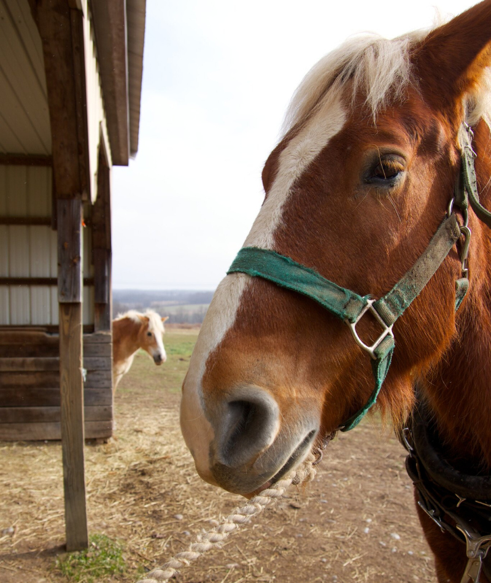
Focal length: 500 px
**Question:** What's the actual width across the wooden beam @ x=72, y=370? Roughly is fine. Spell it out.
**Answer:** twelve centimetres

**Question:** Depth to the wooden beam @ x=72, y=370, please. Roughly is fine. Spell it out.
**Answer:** two hundred sixty-seven centimetres

